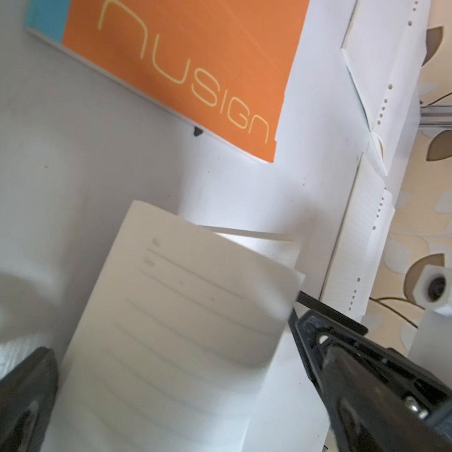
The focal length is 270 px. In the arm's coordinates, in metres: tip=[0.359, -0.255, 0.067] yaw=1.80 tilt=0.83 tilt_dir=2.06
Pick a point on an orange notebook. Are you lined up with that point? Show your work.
Orange notebook: pixel (192, 34)
Spot straight below the gripper: (115, 301)
Offset right in the picture ≈ 0.047 m
Offset up in the picture ≈ 0.112 m
Picture right, in the arm's axes = (cos(yaw), sin(yaw)) = (cos(1.80), sin(1.80)) = (-0.227, 0.974)
Picture up, in the arm's axes = (-sin(yaw), cos(yaw)) = (-0.974, -0.227)
Move = offset right × picture right + offset up × picture up = 0.047 × (-0.227, 0.974) + 0.112 × (-0.974, -0.227) = (-0.120, 0.020) m
New position = tip + move = (0.359, -0.255) + (-0.120, 0.020) = (0.239, -0.235) m
Distance to move = √((-0.120)² + 0.020²) = 0.122 m
Lined up (within 0.02 m)? 0.122 ≥ 0.02, so no
